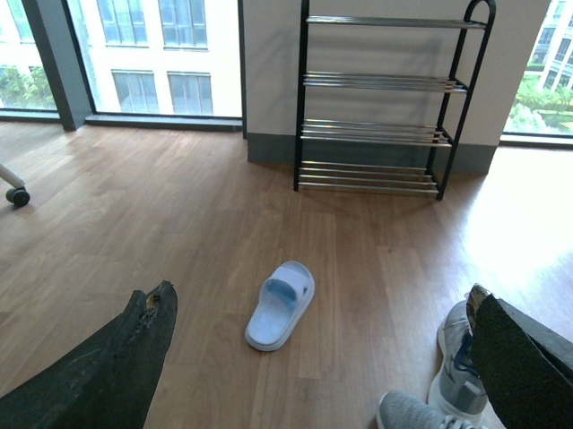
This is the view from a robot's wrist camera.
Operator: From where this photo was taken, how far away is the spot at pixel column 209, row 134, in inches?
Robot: Close to 67.3 in.
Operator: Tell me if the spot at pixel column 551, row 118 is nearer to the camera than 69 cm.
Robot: no
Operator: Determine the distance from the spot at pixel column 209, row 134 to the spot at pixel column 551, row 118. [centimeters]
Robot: Somewhere around 163.0 cm.
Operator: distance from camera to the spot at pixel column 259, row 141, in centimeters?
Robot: Somewhere near 138.1 cm.
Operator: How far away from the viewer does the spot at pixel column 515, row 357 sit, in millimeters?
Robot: Roughly 80 mm from the viewpoint.
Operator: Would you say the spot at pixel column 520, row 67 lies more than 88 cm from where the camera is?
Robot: yes
